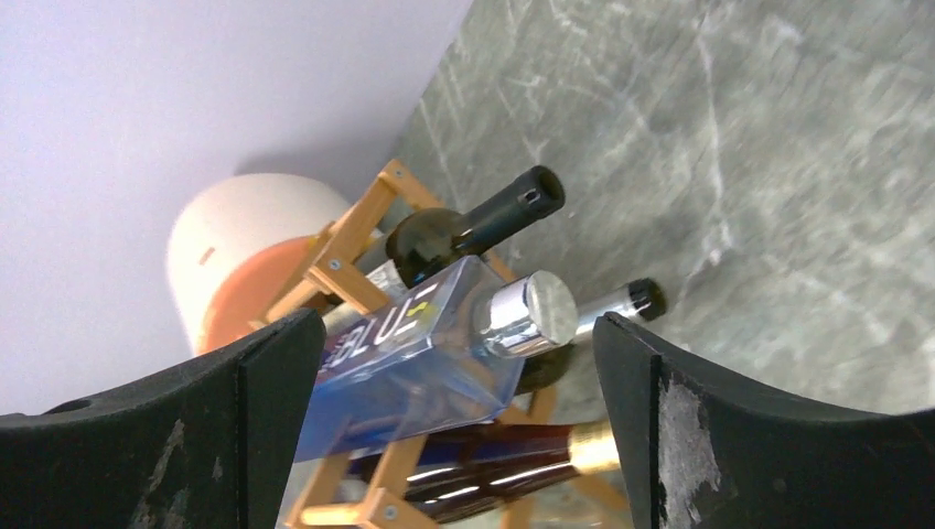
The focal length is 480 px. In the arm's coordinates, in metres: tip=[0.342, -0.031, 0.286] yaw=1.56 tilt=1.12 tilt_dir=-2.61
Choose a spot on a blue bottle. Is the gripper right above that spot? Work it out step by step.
Blue bottle: pixel (425, 348)
Going straight down, the gripper lands at: (752, 290)
Error right in the picture: about -0.053 m
Error up in the picture: about -0.019 m
Picture right, in the arm's axes = (cos(yaw), sin(yaw)) = (cos(1.56), sin(1.56)) = (0.011, 1.000)
Picture up, in the arm's axes = (-sin(yaw), cos(yaw)) = (-1.000, 0.011)
Move = error right * picture right + error up * picture up = -0.053 * (0.011, 1.000) + (-0.019) * (-1.000, 0.011) = (0.018, -0.053) m
Target = tip + move = (0.342, -0.031) + (0.018, -0.053) = (0.360, -0.084) m
Distance to move = sqrt(0.018^2 + (-0.053)^2) = 0.056 m
Lined up (within 0.02 m)? 0.056 >= 0.02, so no
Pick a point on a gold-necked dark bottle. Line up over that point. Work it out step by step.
Gold-necked dark bottle: pixel (518, 457)
Going straight down, the gripper lands at: (752, 290)
Error right in the picture: about -0.093 m
Error up in the picture: about -0.106 m
Picture right, in the arm's axes = (cos(yaw), sin(yaw)) = (cos(1.56), sin(1.56)) = (0.011, 1.000)
Picture up, in the arm's axes = (-sin(yaw), cos(yaw)) = (-1.000, 0.011)
Move = error right * picture right + error up * picture up = -0.093 * (0.011, 1.000) + (-0.106) * (-1.000, 0.011) = (0.105, -0.094) m
Target = tip + move = (0.342, -0.031) + (0.105, -0.094) = (0.447, -0.125) m
Distance to move = sqrt(0.105^2 + (-0.094)^2) = 0.141 m
Lined up already (within 0.02 m)? 0.141 >= 0.02, so no
